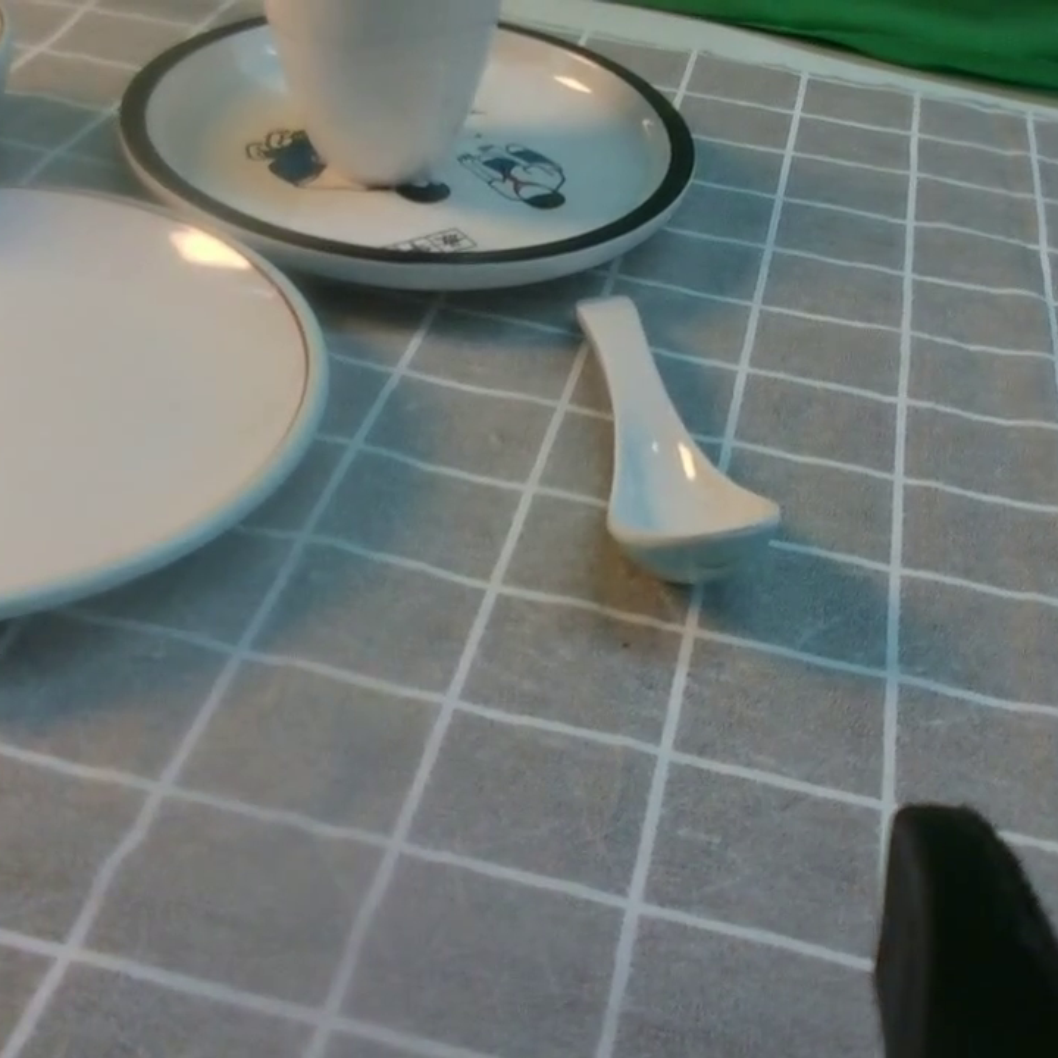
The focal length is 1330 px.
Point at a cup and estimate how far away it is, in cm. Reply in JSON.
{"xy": [382, 56], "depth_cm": 40.7}
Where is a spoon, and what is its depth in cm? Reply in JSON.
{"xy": [689, 541], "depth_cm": 29.5}
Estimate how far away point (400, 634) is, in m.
0.30
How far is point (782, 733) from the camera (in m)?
0.30
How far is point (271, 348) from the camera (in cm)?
35.6
